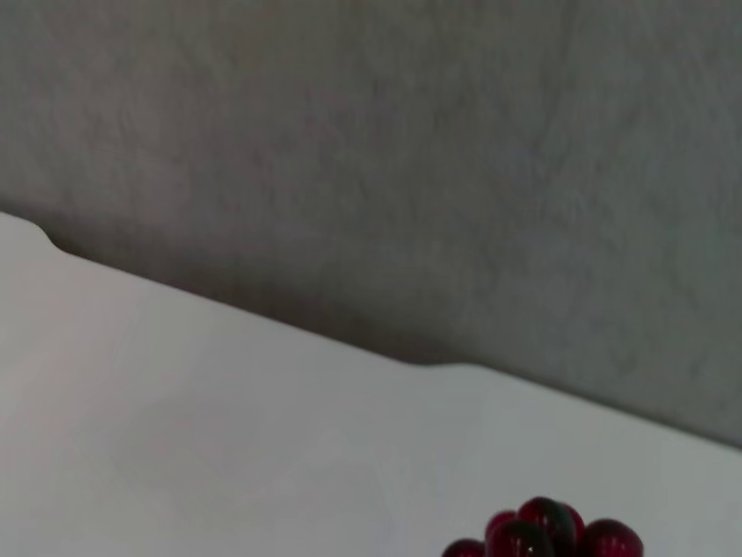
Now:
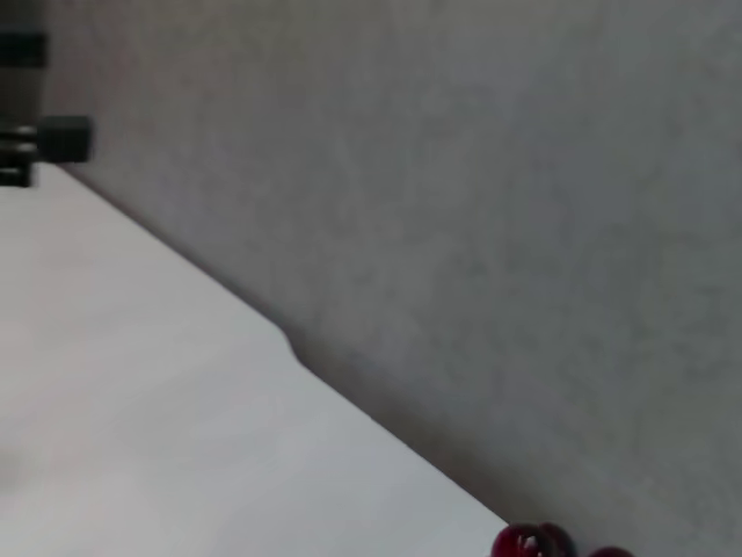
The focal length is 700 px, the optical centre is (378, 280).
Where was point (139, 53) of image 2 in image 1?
out of view
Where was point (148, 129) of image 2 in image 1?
out of view
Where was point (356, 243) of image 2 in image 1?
[65, 91]
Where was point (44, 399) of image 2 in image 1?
out of view
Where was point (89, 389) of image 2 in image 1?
out of view
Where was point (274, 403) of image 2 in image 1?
[31, 298]
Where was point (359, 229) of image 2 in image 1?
[61, 72]
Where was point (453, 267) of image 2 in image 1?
[174, 82]
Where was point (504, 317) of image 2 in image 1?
[246, 122]
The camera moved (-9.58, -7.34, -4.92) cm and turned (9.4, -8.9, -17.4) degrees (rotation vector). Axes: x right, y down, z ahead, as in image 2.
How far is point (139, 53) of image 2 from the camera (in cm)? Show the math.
Match in image 1: out of view, so can't triangulate
Depth by eye ≈ 76.3 cm
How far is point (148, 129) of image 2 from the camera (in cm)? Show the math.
Match in image 1: out of view, so can't triangulate
Depth by eye ≈ 79.5 cm
